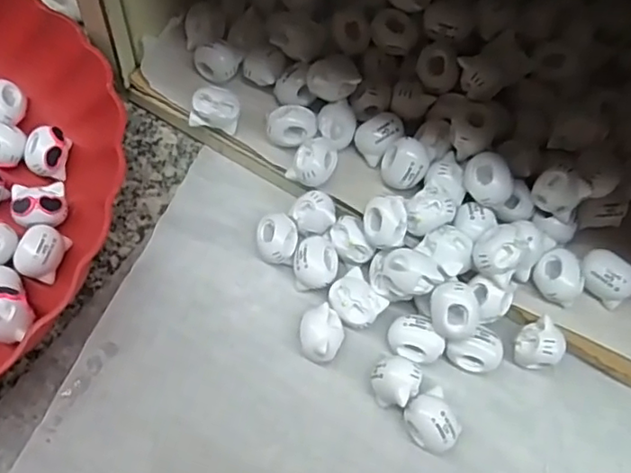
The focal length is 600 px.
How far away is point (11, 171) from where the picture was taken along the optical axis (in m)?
0.312

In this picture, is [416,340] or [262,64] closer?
[416,340]

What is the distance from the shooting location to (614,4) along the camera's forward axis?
14.85 inches

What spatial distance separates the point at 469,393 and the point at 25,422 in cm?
20.5

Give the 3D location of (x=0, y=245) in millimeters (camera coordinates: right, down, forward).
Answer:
(-151, 4, 278)

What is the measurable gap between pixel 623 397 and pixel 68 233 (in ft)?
0.933

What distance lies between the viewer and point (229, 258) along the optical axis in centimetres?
30.4

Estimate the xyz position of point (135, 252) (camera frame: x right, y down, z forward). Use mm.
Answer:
(-92, 8, 303)

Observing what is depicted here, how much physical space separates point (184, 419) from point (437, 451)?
113 millimetres

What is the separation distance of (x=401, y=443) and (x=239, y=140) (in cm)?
17.1

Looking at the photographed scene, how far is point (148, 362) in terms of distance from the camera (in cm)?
27.5

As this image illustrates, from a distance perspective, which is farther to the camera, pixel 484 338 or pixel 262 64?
pixel 262 64

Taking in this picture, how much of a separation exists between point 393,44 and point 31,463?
10.53 inches

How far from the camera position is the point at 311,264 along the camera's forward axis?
0.290 meters

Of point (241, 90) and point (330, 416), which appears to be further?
point (241, 90)

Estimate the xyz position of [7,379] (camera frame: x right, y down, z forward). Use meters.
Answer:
(-0.143, 0.066, 0.270)

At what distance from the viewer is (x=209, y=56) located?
1.055 ft

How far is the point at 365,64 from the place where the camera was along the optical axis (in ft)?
1.089

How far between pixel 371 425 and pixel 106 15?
0.229 m

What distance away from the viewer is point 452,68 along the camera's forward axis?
31.3cm

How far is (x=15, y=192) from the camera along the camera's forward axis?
0.290m
